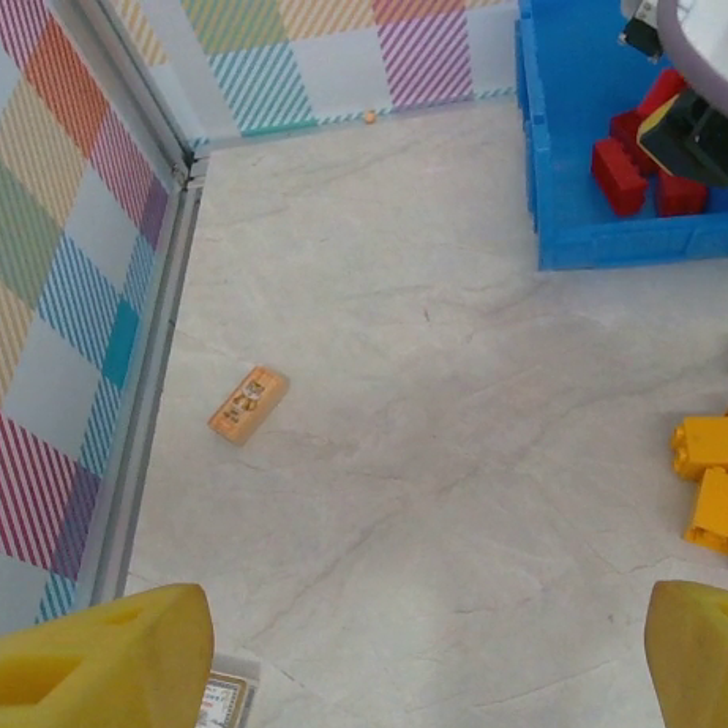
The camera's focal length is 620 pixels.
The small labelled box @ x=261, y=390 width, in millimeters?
34
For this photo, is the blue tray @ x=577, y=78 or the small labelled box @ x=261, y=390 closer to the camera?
small labelled box
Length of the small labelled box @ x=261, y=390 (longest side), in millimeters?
62
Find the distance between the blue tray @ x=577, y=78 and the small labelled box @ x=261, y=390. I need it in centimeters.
39.8
